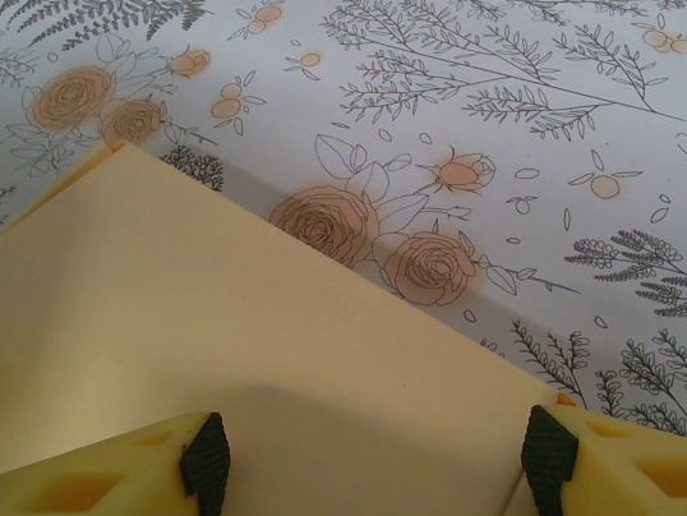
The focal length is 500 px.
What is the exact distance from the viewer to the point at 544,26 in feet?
0.66

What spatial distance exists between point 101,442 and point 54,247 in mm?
68

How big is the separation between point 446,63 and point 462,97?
2.1cm

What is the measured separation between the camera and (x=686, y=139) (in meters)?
0.16

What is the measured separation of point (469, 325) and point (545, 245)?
3.7 cm

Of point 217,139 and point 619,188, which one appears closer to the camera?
point 619,188

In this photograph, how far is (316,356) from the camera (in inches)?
4.15

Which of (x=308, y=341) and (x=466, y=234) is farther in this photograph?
(x=466, y=234)

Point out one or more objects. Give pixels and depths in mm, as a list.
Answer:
- paper box [217, 309]: 114 mm

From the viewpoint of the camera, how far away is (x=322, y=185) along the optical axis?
18.4 centimetres

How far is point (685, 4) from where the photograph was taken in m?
0.19

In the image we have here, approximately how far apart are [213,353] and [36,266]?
2.13 inches

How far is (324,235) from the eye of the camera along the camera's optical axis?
0.17m

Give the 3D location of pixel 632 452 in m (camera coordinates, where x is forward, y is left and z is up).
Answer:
(0.070, -0.042, -0.028)

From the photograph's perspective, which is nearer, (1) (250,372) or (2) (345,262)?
(1) (250,372)

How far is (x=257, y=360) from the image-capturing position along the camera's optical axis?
0.11m

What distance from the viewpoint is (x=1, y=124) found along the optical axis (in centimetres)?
23.5

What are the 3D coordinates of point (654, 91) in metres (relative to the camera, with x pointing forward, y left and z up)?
(0.176, -0.116, 0.062)
